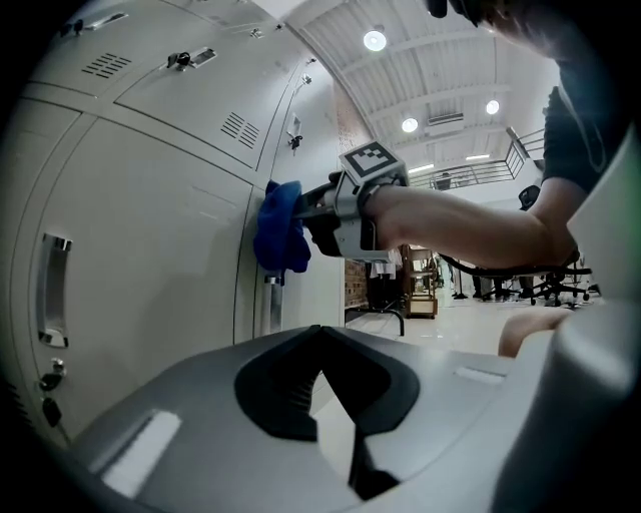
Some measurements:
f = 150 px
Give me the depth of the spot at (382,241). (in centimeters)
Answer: 17.4 cm.
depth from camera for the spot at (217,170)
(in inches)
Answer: 7.0 in.
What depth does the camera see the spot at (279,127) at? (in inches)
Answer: 11.4 in.
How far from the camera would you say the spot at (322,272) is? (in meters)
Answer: 0.362 m.
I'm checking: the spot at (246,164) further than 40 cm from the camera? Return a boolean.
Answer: False
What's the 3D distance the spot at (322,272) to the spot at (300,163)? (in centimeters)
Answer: 27.4 cm.
